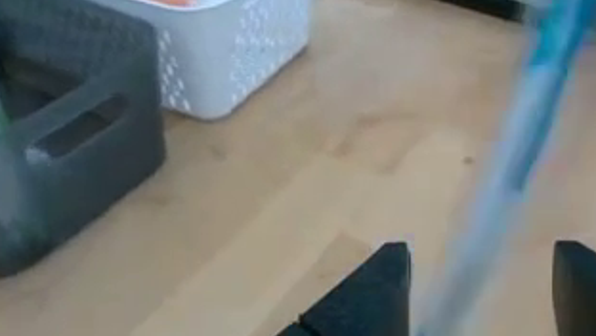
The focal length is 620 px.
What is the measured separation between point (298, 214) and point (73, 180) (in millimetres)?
114

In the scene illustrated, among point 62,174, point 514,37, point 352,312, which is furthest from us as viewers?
point 514,37

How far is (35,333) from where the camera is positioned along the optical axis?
30.9cm

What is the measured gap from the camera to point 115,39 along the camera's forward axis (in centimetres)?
38.4

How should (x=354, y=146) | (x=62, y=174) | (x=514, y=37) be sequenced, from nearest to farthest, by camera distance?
(x=62, y=174)
(x=354, y=146)
(x=514, y=37)

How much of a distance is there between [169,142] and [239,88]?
0.057 meters

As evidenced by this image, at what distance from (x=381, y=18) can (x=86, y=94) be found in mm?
281

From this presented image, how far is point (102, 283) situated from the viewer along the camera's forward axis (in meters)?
0.327

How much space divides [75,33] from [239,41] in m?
0.098

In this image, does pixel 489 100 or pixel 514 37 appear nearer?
pixel 489 100

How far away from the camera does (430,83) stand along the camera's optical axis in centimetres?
44.5

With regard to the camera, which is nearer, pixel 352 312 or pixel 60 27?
pixel 352 312

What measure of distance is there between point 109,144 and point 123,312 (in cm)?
8.6

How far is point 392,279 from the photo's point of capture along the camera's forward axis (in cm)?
8.8

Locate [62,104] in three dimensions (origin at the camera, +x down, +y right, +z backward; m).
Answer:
(-0.029, -0.104, -0.304)

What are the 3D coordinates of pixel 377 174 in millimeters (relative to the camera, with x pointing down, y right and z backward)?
(4, 49, -374)

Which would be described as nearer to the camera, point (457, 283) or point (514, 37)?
point (457, 283)

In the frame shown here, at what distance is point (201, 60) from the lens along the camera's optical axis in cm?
38.6

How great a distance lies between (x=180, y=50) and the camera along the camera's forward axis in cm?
38.1

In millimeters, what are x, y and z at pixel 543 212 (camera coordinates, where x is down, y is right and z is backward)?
(26, 142, -341)

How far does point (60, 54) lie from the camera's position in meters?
0.433

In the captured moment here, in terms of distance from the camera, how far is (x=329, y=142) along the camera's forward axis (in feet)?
1.309

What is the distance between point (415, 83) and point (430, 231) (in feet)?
0.484
